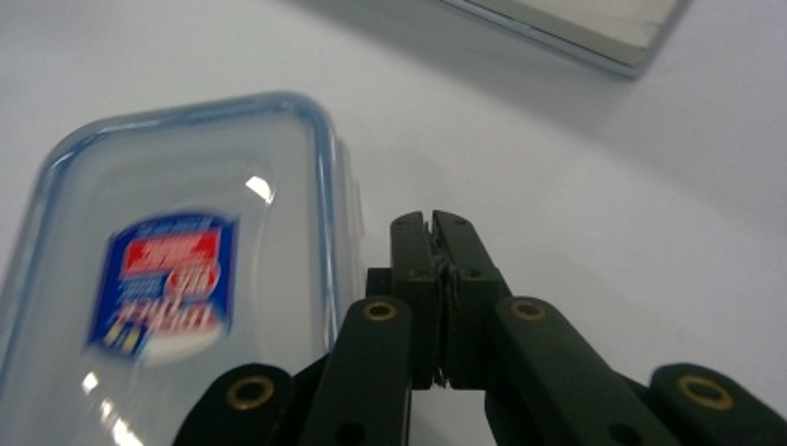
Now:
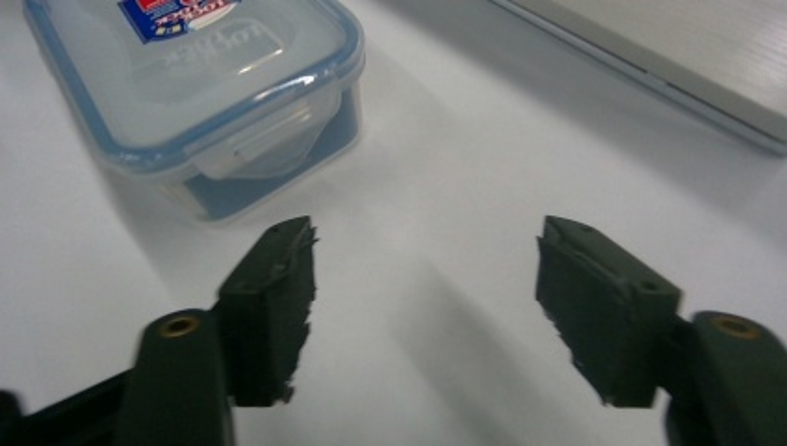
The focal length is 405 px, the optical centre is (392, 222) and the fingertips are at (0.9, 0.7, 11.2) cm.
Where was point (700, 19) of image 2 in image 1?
out of view
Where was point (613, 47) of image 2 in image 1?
[481, 0]
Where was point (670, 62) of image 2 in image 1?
[531, 8]
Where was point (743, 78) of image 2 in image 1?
[590, 12]
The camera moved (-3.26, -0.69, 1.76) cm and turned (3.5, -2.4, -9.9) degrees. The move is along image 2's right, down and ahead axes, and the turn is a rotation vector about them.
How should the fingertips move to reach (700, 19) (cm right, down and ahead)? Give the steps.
Match in image 1: out of view, so can't triangulate
Estimated depth: about 18.6 cm
Right of the camera: about 14.3 cm
Down from the camera: about -9.4 cm
From the fingertips = (right, down, depth) - fingertips = (14.3, -9.4, 18.6) - (0.9, 0.7, 11.2) = (13.4, -10.1, 7.4) cm
Is that point where the fingertips would close? no
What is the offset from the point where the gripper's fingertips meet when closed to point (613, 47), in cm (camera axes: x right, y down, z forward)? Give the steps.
Match in image 1: (481, 0)
Lens distortion: small
Without the rotation = (481, 0) rotated by (-3.5, 2.4, 9.9) degrees = (530, 48)
Parallax in x = 530 - 613 = -83 px
Pixels from centre = 530 - 392 = 138 px
Depth = (focal length * move right - pixels from centre * move ahead) / parallax = (405 * (-3.26) - 138 * 1.76) / (-83) = (-1320.3 - 242.88) / (-83) = -1563.18 / (-83) = 18.8 cm
Right of the camera: about 10.4 cm
Down from the camera: about -8.2 cm
From the fingertips = (right, down, depth) - fingertips = (10.4, -8.2, 18.8) - (0.9, 0.7, 11.2) = (9.5, -8.9, 7.6) cm
Is that point where the fingertips would close? no
